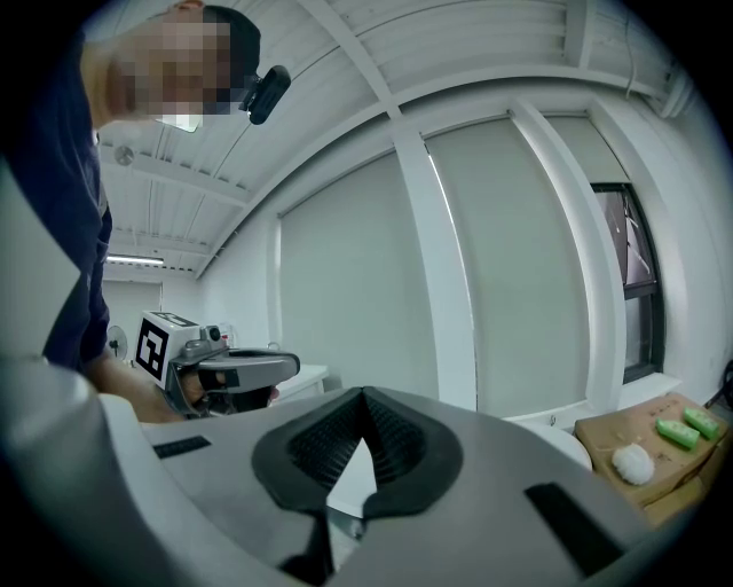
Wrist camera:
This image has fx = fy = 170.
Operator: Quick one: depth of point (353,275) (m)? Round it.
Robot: That's 1.28 meters.
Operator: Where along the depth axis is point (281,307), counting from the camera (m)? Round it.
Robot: Maybe 1.68 meters.
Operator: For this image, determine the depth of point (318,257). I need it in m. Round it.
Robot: I'd say 1.45 meters.
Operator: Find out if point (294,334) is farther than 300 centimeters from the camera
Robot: nope
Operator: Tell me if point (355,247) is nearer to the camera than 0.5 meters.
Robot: nope
